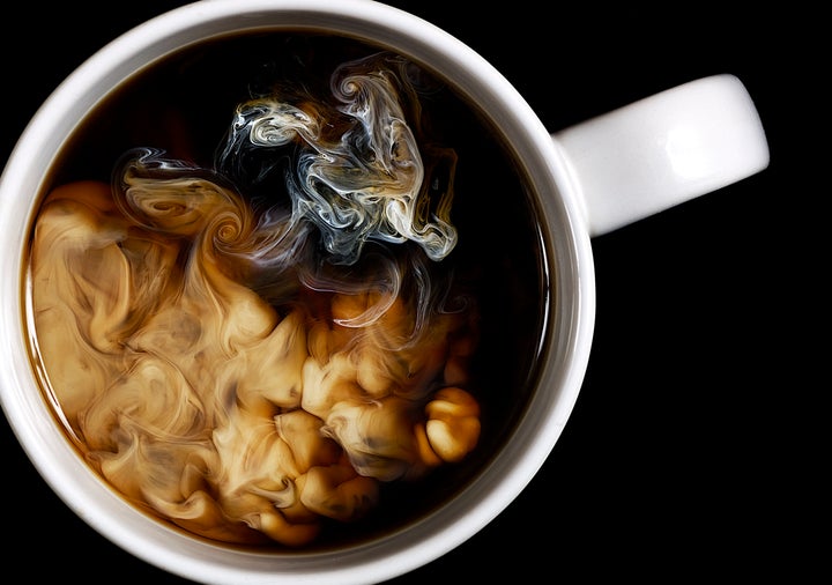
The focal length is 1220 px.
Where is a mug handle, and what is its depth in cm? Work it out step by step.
Location: (663, 150)
Edge pixels: (573, 183), (758, 116)
Span in the image = √((758 − 573)² + (183 − 116)²) = 197 px
Actual span ≈ 2.9 cm
Distance = focal length × actual span / span in the image = 1220 × 2.9 / 197 = 18.0 cm
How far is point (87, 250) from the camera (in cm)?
19.1
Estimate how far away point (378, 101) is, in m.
0.194
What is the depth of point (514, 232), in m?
0.198
